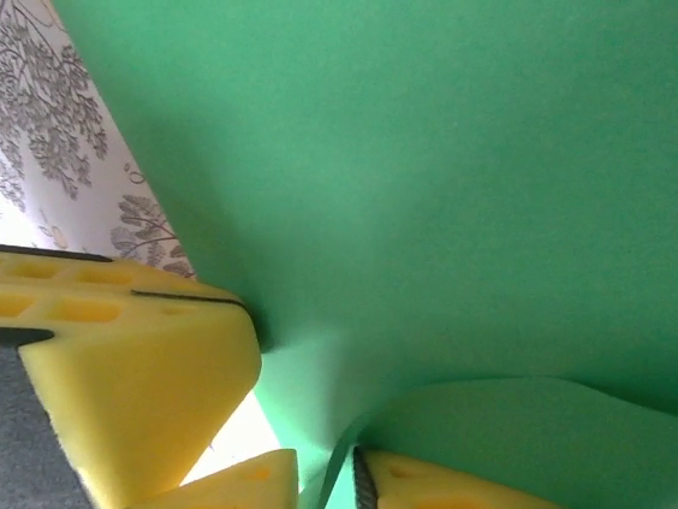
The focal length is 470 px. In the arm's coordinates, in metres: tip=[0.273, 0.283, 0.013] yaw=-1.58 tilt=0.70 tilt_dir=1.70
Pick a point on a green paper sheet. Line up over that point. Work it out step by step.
Green paper sheet: pixel (439, 191)
Going straight down, the gripper lands at: (332, 467)
Error right in the picture ≈ 0.015 m
Error up in the picture ≈ 0.059 m
Picture right, in the arm's axes = (cos(yaw), sin(yaw)) = (cos(-1.58), sin(-1.58)) = (-0.009, -1.000)
Picture up, in the arm's axes = (-sin(yaw), cos(yaw)) = (1.000, -0.009)
Move = error right · picture right + error up · picture up = 0.015 · (-0.009, -1.000) + 0.059 · (1.000, -0.009) = (0.059, -0.016) m
New position = tip + move = (0.273, 0.283) + (0.059, -0.016) = (0.332, 0.267) m
Distance to move = √(0.059² + (-0.016)²) = 0.061 m
Lined up before moving (within 0.02 m)? 0.061 ≥ 0.02, so no
